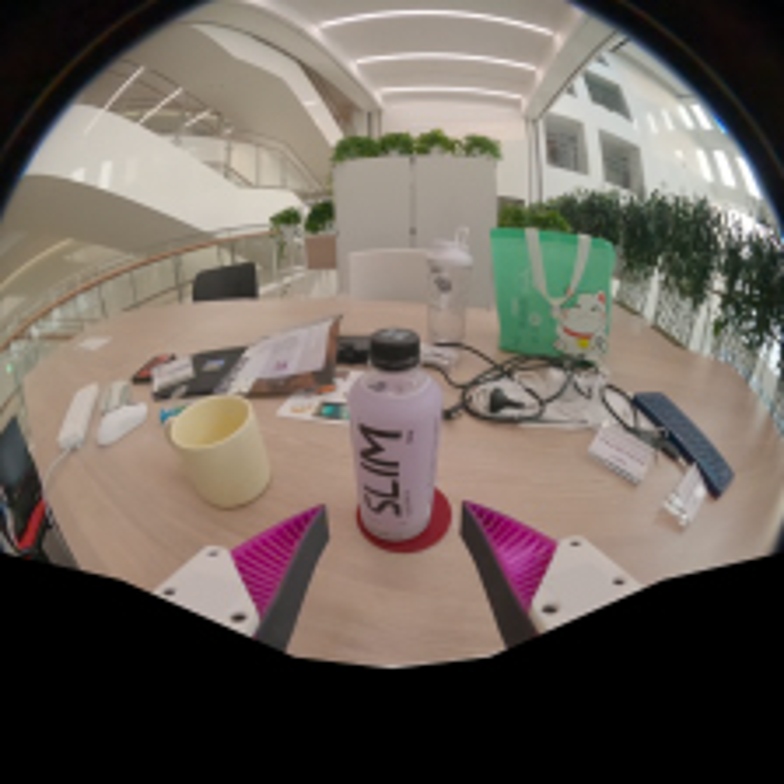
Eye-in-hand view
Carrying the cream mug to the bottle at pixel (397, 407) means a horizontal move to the right in the frame.
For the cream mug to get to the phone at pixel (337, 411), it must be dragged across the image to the right.
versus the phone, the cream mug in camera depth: closer
